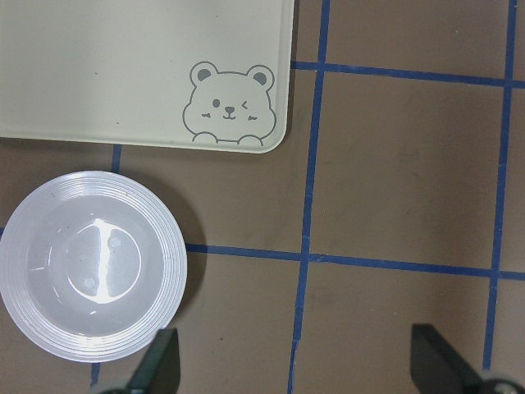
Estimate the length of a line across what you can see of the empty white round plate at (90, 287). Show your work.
True size: about 22.7 cm
Edges: (93, 171), (93, 362)
Size in the image = 362 - 171 = 191 px
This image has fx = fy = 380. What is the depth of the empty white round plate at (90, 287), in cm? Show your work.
Depth = focal length * true size / size in the image = 380 * 22.7 / 191 = 45.2 cm
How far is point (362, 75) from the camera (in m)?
0.480
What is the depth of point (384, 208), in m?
0.478
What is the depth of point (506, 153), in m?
0.479
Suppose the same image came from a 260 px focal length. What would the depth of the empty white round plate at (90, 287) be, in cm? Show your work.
Depth = focal length * true size / size in the image = 260 * 22.7 / 191 = 30.9 cm
